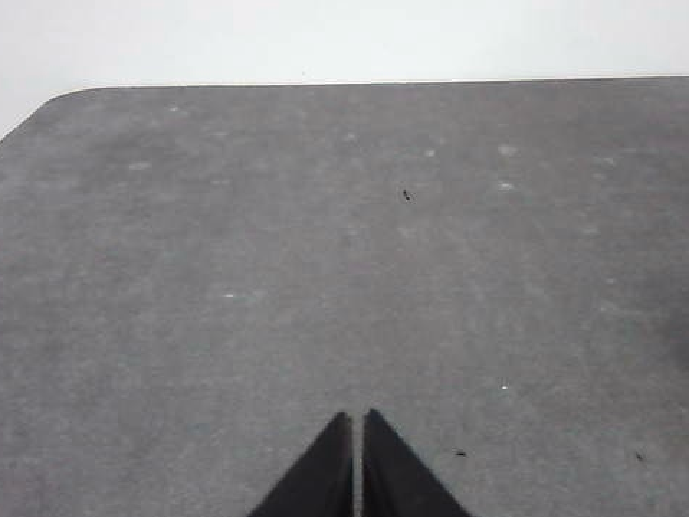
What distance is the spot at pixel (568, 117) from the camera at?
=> 61 cm
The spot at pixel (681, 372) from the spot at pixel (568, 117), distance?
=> 36 cm
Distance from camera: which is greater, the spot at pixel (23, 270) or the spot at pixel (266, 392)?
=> the spot at pixel (23, 270)
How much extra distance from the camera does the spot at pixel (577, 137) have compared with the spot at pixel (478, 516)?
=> 32 cm
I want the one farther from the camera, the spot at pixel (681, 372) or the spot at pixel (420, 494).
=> the spot at pixel (681, 372)
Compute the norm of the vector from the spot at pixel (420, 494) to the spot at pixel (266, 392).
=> 22 cm
